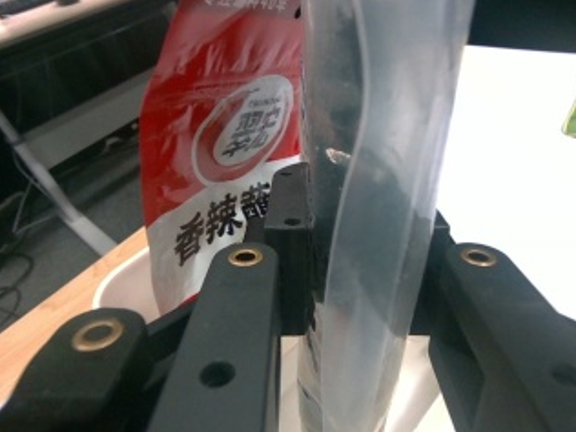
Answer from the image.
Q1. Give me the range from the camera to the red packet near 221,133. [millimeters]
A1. Approx. 195 millimeters

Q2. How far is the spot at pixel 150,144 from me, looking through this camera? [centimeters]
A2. Approx. 16.5 centimeters

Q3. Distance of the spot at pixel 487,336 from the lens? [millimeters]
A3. Approx. 58 millimeters

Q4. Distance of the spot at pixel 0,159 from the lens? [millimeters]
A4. Approx. 1580 millimeters

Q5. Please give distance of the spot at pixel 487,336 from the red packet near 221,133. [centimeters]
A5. Approx. 16.1 centimeters

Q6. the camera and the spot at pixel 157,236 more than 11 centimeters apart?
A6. Yes

